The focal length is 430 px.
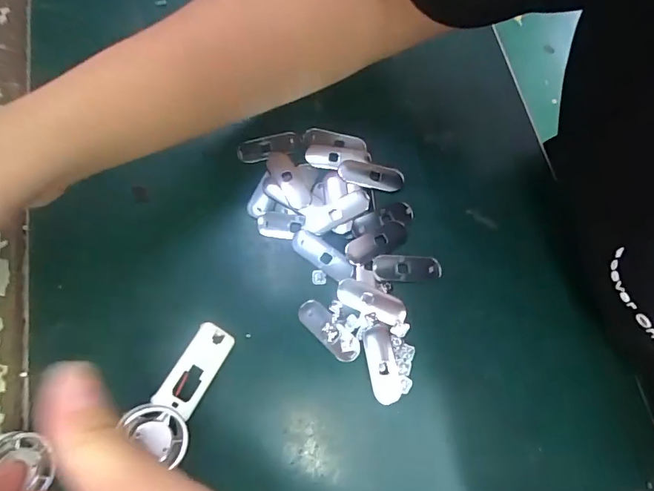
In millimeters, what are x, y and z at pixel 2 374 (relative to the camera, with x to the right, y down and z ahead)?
(-208, 83, 275)

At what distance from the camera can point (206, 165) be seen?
12.78 inches

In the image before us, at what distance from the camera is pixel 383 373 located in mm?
289

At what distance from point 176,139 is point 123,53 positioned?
0.179 feet

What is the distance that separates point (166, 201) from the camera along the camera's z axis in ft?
1.034

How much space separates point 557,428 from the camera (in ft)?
0.945

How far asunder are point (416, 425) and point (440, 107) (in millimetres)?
240

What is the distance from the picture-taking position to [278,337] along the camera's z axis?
29.6 cm

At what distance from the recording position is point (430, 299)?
1.011ft

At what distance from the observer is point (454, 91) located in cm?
33.9

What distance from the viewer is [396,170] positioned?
340mm

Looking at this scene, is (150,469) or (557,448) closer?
(150,469)

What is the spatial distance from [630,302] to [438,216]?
0.136 meters

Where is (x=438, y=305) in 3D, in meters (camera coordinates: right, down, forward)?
(0.080, 0.043, 0.307)

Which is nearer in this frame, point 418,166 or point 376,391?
point 376,391

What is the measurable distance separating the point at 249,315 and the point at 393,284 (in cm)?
10.4

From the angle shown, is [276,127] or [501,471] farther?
[276,127]

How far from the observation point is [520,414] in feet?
0.956

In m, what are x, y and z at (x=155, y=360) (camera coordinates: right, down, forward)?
(-0.117, 0.078, 0.294)

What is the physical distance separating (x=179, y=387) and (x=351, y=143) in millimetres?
215

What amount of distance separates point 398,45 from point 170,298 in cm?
24.1
